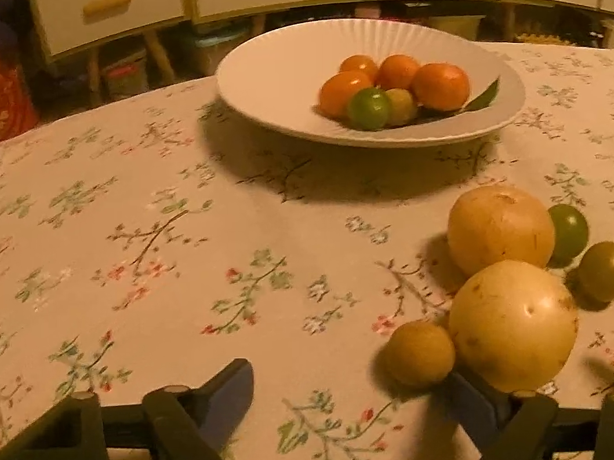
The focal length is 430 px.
Operator: Find the depth of the white ribbed plate at (272, 79). In inches, please. Number only.
Robot: 11.3
Operator: what is distance of the green tomato at (369, 108) to the camera
In inches, please. Number only.
Robot: 9.8
Operator: The white ribbed plate at (272, 79) from the green tomato at (369, 108), distance in inches? Number only.
Robot: 3.5
Operator: What would you say the width of the small yellow fruit at (420, 349) is in inches? Number only.
Robot: 1.0
